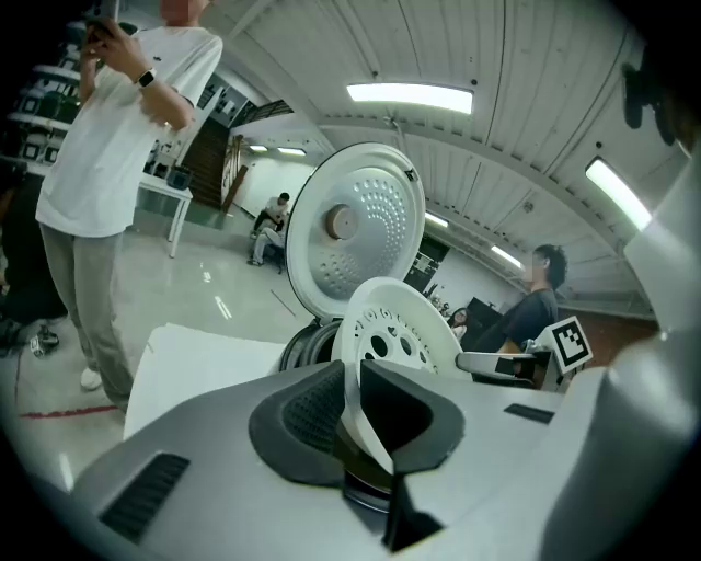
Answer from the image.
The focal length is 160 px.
Report the depth difference of point x=458, y=142 with respect to point x=433, y=363.
Answer:
1.17 m
Distance of the floor near x=203, y=288 from the lens?
Answer:
1.38 m
Could you tell me how far apart the floor near x=203, y=288 and point x=458, y=142 really are?
Answer:
3.21 m
What depth would a depth sensor at the camera report for point x=503, y=302?
Answer:
3.62 m
Quick one: depth of point x=261, y=252?
Answer:
2.51 m
Checking: how far is point x=357, y=140 from my camera right now?
Answer:
2.52 m
Give the depth of point x=389, y=136 relative to the camera.
Answer:
2.03 m
